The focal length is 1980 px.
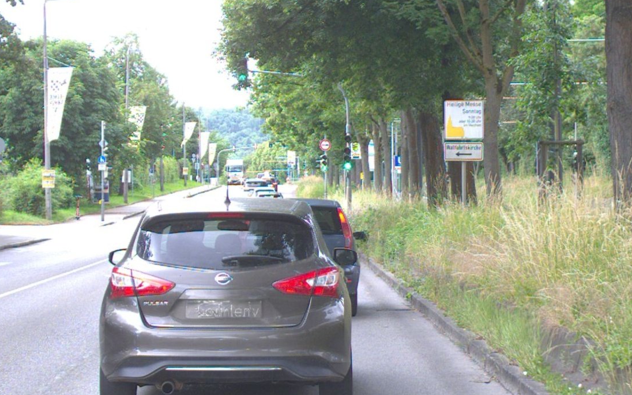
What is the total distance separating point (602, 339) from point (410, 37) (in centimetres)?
3082

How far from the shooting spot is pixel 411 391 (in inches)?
610

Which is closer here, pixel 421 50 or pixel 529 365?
pixel 529 365

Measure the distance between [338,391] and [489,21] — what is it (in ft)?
96.0

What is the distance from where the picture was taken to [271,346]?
12907mm

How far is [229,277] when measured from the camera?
1307 cm

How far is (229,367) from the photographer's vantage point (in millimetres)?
12816

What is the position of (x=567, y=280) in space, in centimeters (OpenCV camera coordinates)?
(220, 72, 1731)

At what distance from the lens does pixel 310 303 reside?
13007 mm

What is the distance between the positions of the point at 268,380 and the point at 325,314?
0.59 meters

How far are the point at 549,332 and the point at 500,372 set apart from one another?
1769mm

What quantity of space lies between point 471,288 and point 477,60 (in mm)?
23184

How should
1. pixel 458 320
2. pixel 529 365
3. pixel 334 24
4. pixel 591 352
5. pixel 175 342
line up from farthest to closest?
pixel 334 24, pixel 458 320, pixel 529 365, pixel 591 352, pixel 175 342

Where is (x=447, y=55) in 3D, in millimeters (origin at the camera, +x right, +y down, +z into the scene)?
(3043, -3255, 45688)

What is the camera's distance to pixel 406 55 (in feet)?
163

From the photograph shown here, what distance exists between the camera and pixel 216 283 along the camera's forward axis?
1297 centimetres

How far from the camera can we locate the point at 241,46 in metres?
46.2

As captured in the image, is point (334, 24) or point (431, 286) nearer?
point (431, 286)

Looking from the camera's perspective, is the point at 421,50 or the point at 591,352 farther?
the point at 421,50

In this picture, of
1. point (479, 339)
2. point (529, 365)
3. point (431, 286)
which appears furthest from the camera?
point (431, 286)

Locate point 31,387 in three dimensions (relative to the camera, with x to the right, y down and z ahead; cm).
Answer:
(-227, 150, 1573)

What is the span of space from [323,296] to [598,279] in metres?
3.17

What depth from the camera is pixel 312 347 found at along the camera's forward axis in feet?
42.4
